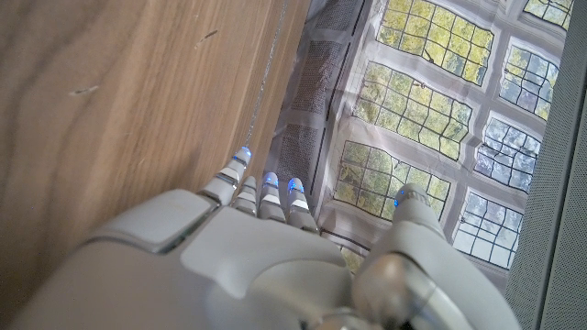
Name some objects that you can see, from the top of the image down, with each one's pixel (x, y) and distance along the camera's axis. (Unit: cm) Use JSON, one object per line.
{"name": "gray perforated panel", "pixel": [322, 57], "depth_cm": 59.5}
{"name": "wooden panel", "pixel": [107, 107], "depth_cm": 10.4}
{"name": "gray perforated panel", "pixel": [300, 143], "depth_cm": 59.2}

